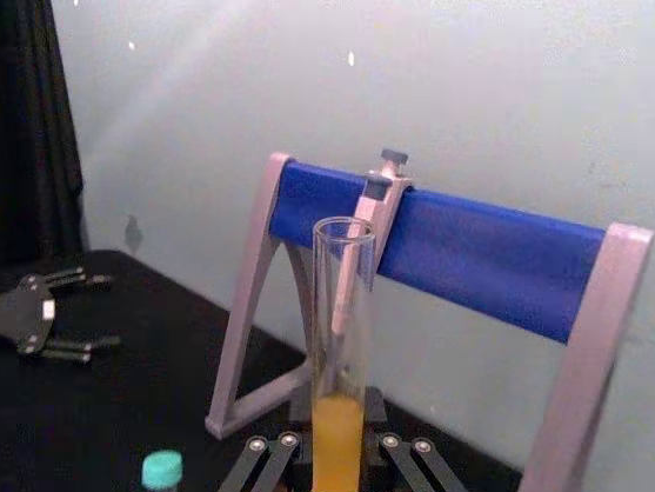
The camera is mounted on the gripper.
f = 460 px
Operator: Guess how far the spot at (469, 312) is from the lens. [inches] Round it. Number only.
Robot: 17
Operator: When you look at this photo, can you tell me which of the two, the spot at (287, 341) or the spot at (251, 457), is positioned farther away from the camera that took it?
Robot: spot at (287, 341)
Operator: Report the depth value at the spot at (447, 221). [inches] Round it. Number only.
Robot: 12
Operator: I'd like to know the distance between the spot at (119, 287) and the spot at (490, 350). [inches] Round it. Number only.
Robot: 23
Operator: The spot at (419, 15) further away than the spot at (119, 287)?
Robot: No
